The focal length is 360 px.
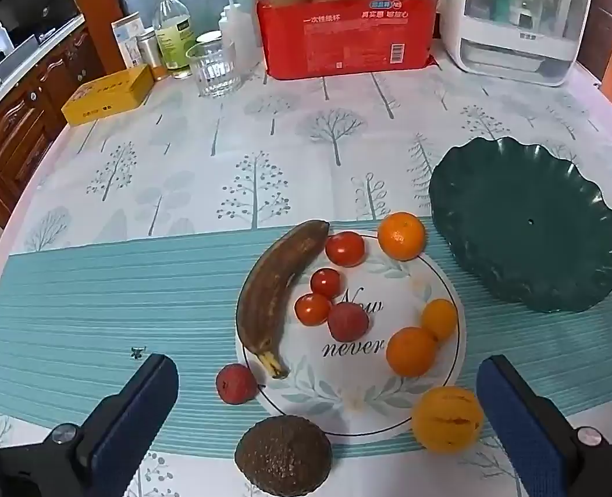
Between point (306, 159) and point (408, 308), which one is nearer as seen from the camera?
point (408, 308)

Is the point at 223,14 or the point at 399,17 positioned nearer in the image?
the point at 399,17

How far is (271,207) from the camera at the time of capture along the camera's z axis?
0.392 meters

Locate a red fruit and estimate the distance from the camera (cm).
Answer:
(237, 384), 25.9 cm

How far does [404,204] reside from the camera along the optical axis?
1.233 ft

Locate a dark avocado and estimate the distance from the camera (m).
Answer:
(283, 455), 0.195 m

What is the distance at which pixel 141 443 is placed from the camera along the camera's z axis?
3.19 inches

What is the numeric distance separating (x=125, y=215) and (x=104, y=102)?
0.316m

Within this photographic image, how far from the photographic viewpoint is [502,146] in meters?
0.387

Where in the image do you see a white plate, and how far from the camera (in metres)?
[419,282], 0.321 metres

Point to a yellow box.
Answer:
(107, 96)

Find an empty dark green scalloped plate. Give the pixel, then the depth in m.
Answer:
(529, 224), 0.334 m

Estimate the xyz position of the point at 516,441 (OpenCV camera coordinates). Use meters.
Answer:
(0.056, 0.052, 0.074)

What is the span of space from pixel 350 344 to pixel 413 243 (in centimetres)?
10.7

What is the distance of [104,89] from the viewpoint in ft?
1.853

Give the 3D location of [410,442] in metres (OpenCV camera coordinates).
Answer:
(0.080, 0.151, 0.240)

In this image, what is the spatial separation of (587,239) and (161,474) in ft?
1.595

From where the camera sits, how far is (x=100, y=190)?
0.451 m

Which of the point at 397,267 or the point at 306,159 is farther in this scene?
the point at 306,159

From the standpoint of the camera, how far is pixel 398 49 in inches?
20.19

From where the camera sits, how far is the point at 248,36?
21.86 inches

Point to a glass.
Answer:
[213, 67]

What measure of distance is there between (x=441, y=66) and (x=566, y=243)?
0.410m
